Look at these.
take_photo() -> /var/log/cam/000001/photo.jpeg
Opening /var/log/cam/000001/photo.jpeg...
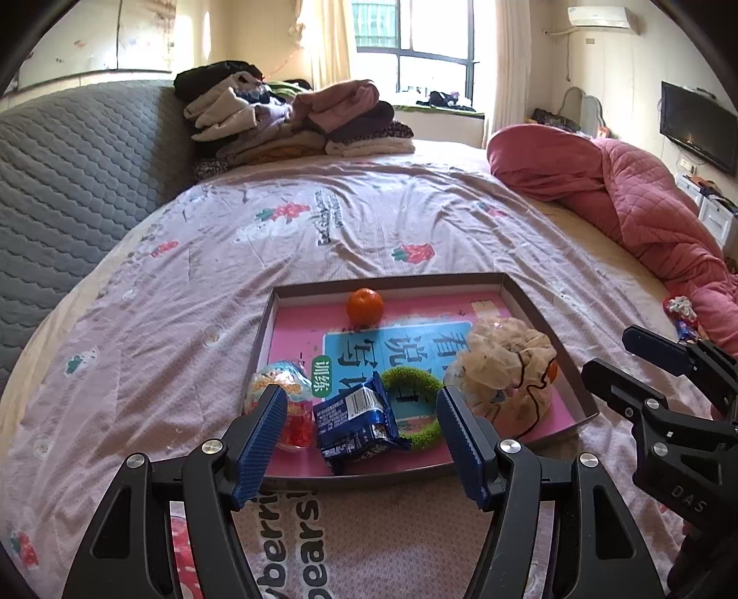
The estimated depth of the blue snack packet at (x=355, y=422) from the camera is 186 mm.
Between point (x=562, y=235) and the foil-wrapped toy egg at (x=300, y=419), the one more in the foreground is the foil-wrapped toy egg at (x=300, y=419).
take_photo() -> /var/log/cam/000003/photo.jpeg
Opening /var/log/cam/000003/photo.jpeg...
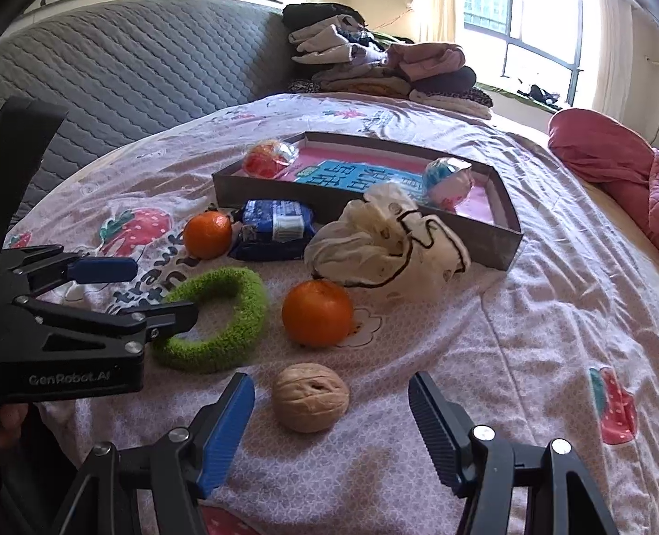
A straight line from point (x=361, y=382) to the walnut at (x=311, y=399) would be 37 mm long.
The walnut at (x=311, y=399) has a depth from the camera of 107 mm.
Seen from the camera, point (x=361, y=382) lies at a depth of 135 mm.
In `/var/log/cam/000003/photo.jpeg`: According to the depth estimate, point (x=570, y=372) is 121 mm from the camera.
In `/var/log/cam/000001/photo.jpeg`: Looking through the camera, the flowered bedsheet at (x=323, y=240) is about 463 mm away.
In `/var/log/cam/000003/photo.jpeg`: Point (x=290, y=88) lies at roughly 1252 mm from the camera.
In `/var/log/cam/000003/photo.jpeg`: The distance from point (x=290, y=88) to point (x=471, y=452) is 1562 mm.
